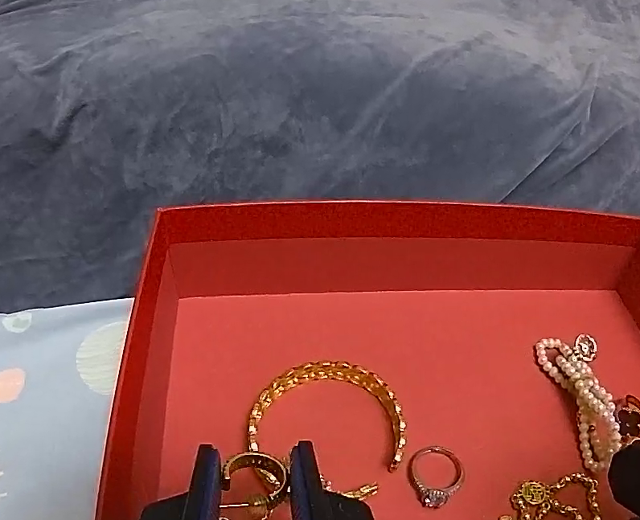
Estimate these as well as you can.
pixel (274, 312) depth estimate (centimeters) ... 21.3
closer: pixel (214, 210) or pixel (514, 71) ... pixel (214, 210)
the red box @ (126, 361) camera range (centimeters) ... 13.3
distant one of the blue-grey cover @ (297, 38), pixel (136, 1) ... pixel (136, 1)
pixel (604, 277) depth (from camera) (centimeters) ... 23.6
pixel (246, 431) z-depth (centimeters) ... 16.9
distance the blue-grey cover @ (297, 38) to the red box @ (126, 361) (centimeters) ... 52.7
